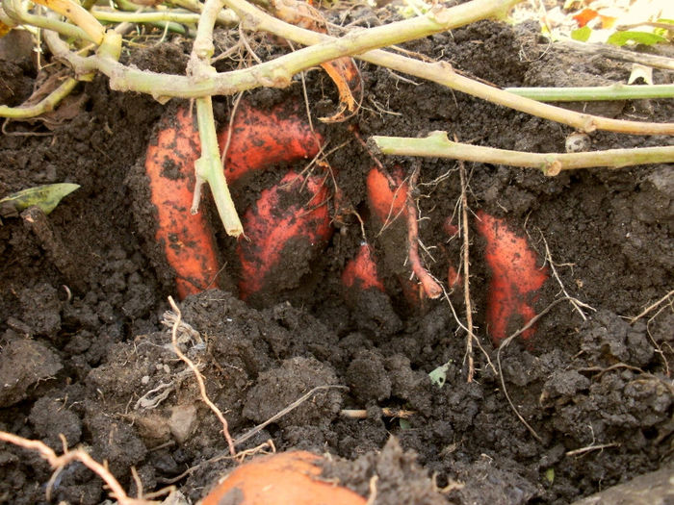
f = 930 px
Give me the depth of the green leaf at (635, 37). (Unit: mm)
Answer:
I'd say 818 mm.
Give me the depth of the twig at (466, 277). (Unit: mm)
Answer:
I'd say 766 mm.
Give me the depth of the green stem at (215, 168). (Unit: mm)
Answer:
I'd say 712 mm.
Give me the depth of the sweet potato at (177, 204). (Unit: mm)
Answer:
I'd say 818 mm.
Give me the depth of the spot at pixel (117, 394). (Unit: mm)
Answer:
I'd say 708 mm.
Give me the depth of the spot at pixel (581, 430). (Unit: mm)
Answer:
I'd say 693 mm.
